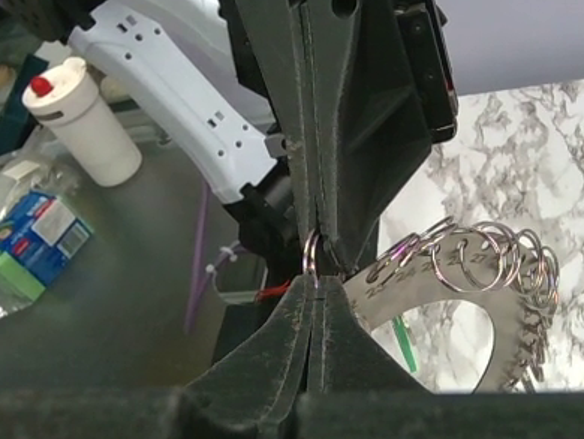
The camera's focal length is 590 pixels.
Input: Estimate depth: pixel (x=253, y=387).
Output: 0.081 m
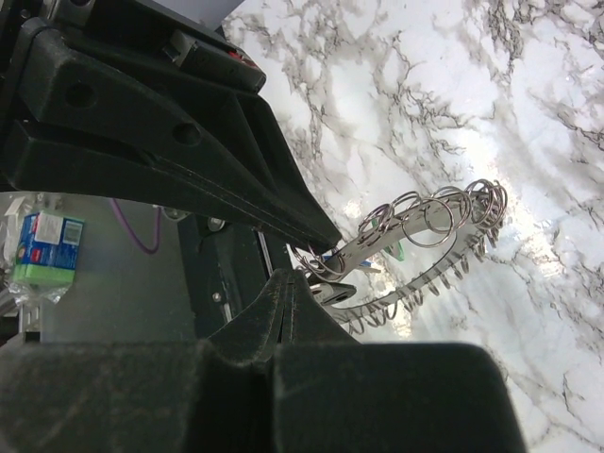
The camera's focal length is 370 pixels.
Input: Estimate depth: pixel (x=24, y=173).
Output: 0.109 m
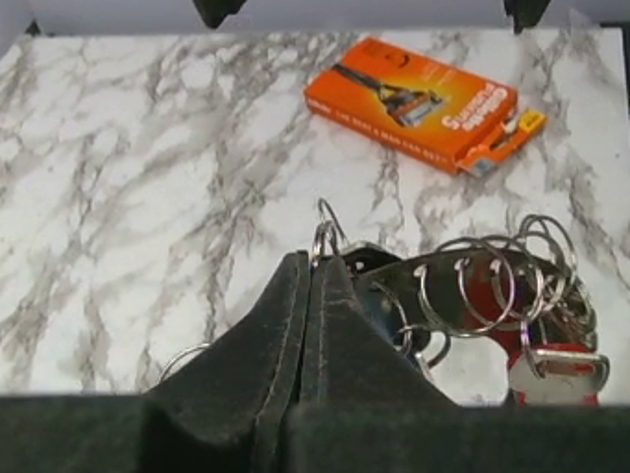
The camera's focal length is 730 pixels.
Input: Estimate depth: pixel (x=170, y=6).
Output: 0.872 m
